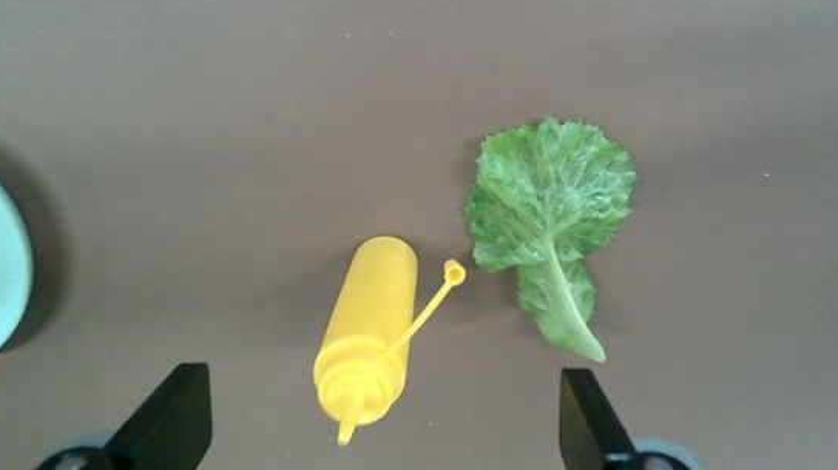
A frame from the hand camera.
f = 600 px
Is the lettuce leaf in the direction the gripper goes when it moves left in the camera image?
no

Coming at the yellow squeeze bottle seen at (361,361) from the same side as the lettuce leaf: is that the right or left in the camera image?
right

